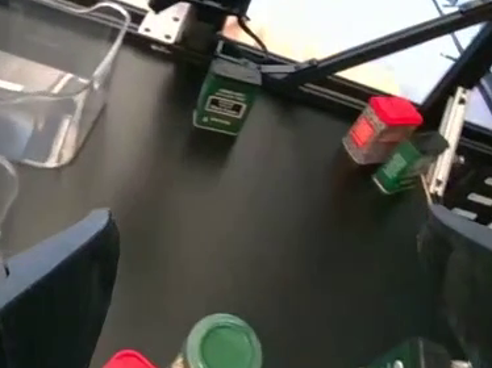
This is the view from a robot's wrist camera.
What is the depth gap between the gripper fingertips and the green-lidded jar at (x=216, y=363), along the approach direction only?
To be level with the green-lidded jar at (x=216, y=363), the gripper must still advance 8.3 cm.
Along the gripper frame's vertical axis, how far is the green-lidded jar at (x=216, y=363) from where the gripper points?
For the arm to point straight at the green-lidded jar at (x=216, y=363), its up/down shift in the gripper's frame is 13.0 cm down.
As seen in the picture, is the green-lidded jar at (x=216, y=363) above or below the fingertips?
In the picture, the green-lidded jar at (x=216, y=363) is below the fingertips.
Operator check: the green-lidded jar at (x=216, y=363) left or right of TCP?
To grasp the green-lidded jar at (x=216, y=363), the jaws have to slide left.
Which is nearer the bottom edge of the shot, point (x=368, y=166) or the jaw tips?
The jaw tips are closer to the bottom edge than point (x=368, y=166).
